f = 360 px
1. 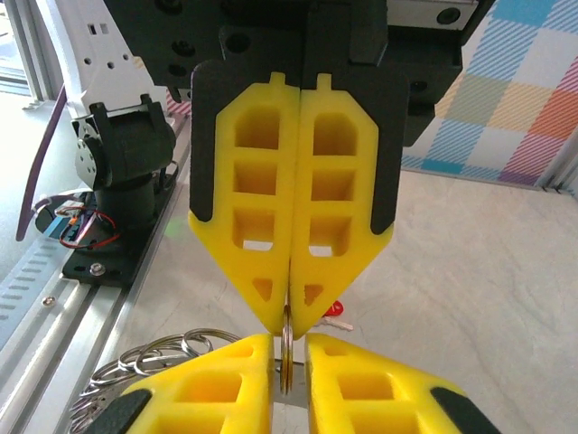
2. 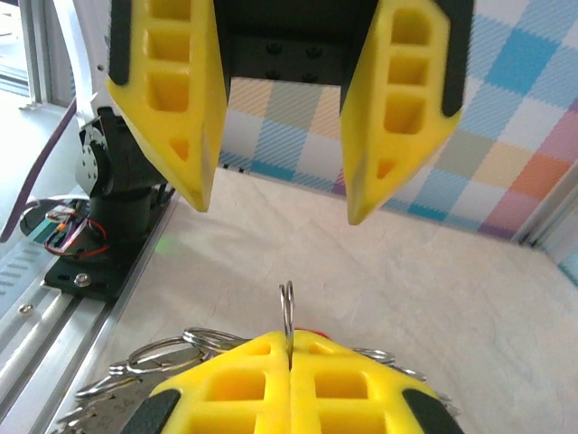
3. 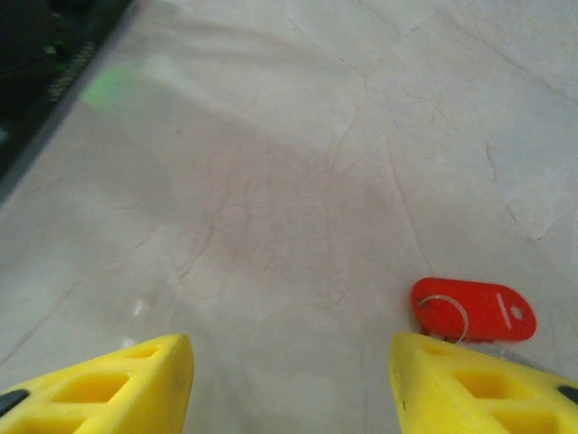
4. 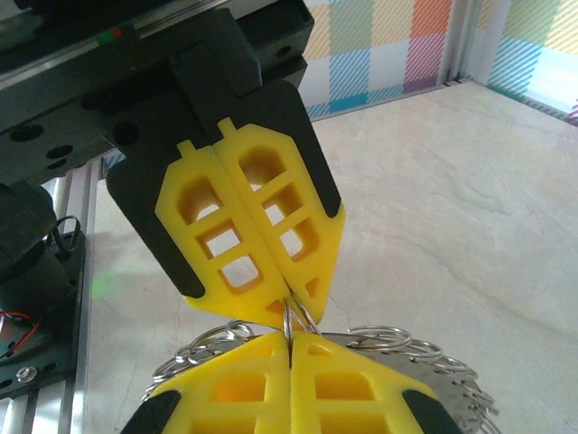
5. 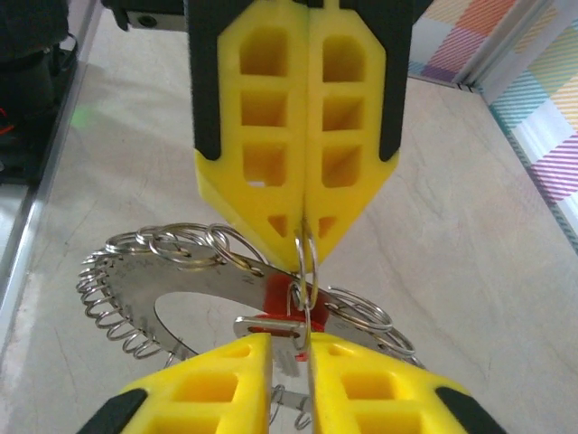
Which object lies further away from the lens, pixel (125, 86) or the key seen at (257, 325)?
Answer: pixel (125, 86)
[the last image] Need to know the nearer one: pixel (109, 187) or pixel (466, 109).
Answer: pixel (109, 187)
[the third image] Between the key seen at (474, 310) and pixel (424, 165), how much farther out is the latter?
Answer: 46 millimeters
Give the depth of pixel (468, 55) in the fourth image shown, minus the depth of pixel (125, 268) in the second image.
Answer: 358 millimeters
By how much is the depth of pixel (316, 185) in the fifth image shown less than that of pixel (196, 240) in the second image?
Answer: 362 millimeters
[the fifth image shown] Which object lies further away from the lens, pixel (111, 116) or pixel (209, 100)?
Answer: pixel (111, 116)
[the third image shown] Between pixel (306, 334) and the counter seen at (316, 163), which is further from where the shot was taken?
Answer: the counter seen at (316, 163)
